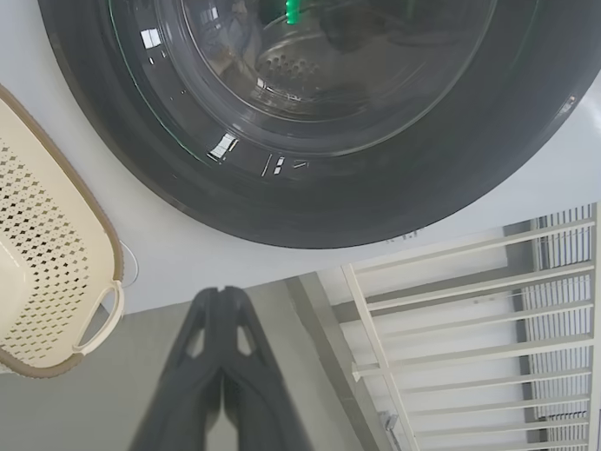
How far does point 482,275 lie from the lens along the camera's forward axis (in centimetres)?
162.0

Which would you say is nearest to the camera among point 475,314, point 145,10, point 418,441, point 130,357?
point 145,10

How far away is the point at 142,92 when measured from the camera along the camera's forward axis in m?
0.37

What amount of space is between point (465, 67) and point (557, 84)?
67 mm

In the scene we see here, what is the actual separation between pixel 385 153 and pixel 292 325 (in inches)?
44.83

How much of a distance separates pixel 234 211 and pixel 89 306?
20.0 centimetres

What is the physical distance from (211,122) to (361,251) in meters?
0.22

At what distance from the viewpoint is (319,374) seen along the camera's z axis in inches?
63.89

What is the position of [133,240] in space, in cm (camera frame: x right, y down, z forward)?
(-20.7, 2.0, 50.7)

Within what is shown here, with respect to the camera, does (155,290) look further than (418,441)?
No

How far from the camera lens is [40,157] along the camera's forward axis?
0.42 metres

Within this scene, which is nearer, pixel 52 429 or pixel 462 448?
pixel 52 429

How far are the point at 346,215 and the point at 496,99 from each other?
15.9 cm

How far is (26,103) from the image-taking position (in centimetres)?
40.4

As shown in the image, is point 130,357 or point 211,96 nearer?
point 211,96

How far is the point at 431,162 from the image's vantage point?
1.316ft

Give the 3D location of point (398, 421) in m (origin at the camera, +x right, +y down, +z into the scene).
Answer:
(0.455, 0.933, 2.096)

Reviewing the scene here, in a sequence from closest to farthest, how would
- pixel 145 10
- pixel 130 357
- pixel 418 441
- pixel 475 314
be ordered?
1. pixel 145 10
2. pixel 130 357
3. pixel 475 314
4. pixel 418 441

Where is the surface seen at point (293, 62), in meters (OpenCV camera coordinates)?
(-0.006, -0.158, 0.419)

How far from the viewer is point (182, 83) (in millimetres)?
406

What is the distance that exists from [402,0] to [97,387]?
588 millimetres

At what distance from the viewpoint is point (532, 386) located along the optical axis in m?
1.90

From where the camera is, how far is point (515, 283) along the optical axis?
1.61 meters
